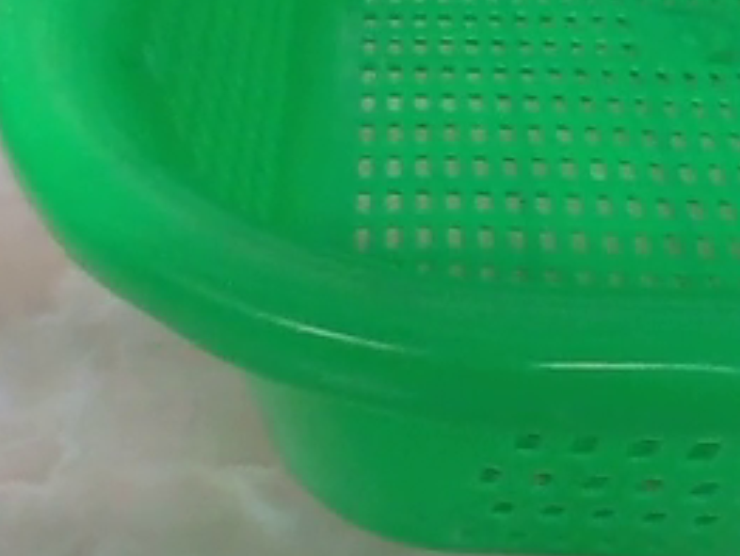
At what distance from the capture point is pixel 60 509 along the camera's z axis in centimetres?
19.6

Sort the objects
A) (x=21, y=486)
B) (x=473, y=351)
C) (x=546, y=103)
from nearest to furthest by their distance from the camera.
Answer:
(x=473, y=351)
(x=21, y=486)
(x=546, y=103)

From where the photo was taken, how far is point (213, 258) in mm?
111

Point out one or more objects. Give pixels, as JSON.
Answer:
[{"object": "green mesh basket", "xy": [193, 162]}]

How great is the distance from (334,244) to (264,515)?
0.065 m

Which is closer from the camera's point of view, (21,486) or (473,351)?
(473,351)

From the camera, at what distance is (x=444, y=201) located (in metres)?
0.251

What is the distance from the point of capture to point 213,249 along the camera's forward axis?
0.112 m

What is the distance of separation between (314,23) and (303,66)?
2.2 centimetres

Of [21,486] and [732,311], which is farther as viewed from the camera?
[21,486]

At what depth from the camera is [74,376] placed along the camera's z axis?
21.7cm

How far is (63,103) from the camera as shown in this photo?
0.405 feet

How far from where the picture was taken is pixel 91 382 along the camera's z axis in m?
0.217

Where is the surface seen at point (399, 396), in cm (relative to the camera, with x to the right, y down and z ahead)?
(0.3, 1.2, 11.0)

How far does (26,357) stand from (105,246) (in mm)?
116

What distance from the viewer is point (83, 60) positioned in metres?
0.130

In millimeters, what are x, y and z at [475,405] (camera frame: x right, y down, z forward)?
(10, 12, 110)

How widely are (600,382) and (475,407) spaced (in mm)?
12
